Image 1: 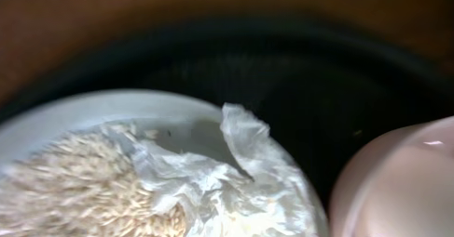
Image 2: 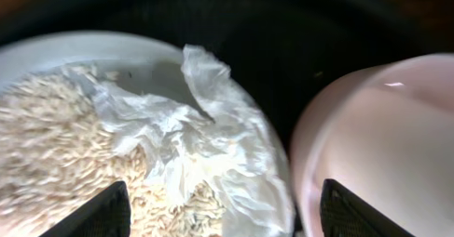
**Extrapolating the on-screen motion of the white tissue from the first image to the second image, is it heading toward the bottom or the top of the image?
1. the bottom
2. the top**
2

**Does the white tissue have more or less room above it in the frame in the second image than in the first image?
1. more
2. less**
2

